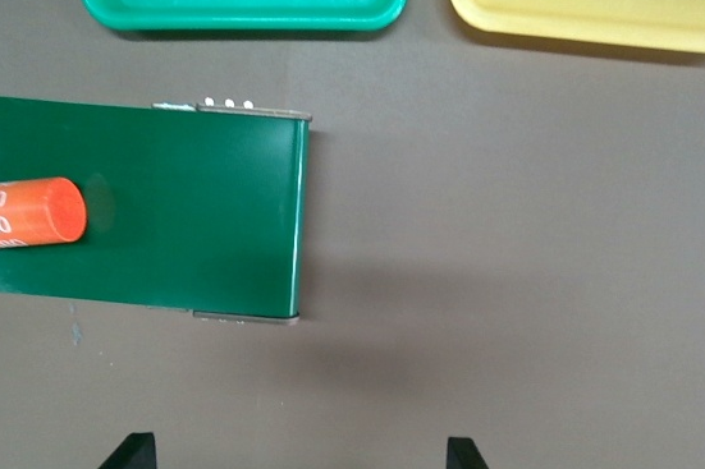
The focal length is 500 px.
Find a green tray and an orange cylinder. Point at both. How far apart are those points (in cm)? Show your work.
Green tray: at (195, 193), depth ≈ 36.5 cm
Orange cylinder: at (32, 212), depth ≈ 33.1 cm
Gap across the image ≈ 10.2 cm
Depth gap = 36.5 - 33.1 = 3.4 cm
Distance = sqrt(gap across the image^2 + depth gap^2) = sqrt(10.2^2 + 3.4^2) = 10.8 cm
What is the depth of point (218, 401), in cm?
48.0
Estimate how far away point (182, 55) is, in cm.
40.9
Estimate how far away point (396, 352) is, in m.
0.461
